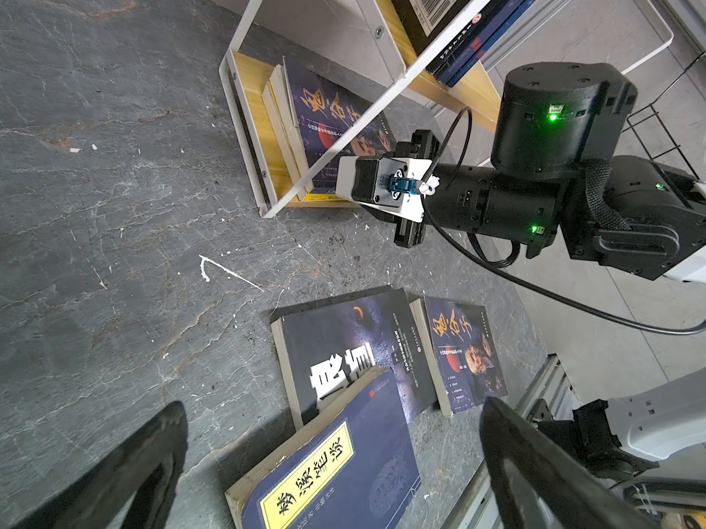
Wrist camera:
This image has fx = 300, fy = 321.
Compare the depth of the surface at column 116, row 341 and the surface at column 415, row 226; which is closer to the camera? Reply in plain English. In the depth comparison of the surface at column 116, row 341 and the surface at column 415, row 226, the closer one is the surface at column 116, row 341.
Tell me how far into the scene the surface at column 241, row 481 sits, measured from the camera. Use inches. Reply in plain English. The z-distance from the camera to the surface at column 241, row 481 is 8.4 inches.
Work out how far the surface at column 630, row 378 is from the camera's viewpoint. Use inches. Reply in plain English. Along the camera's viewing axis, the surface at column 630, row 378 is 28.1 inches out.
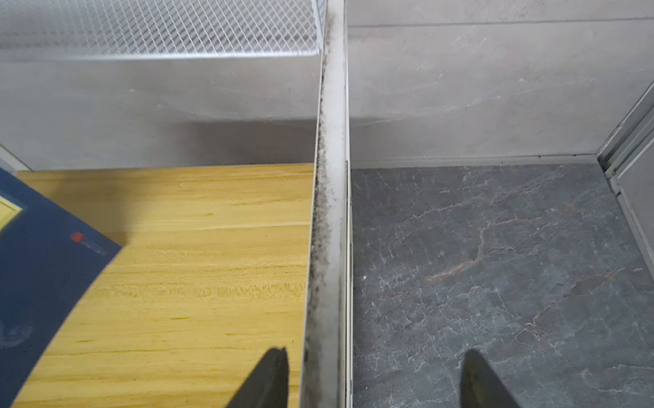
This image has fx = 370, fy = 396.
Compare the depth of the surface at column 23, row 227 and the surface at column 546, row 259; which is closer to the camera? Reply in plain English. In the depth comparison of the surface at column 23, row 227 and the surface at column 546, row 259, the closer one is the surface at column 23, row 227.
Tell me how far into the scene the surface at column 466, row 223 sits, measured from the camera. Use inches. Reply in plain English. The z-distance from the camera to the surface at column 466, row 223 is 20.2 inches.
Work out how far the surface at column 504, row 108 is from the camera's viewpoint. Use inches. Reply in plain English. Along the camera's viewing axis, the surface at column 504, row 108 is 19.1 inches out.
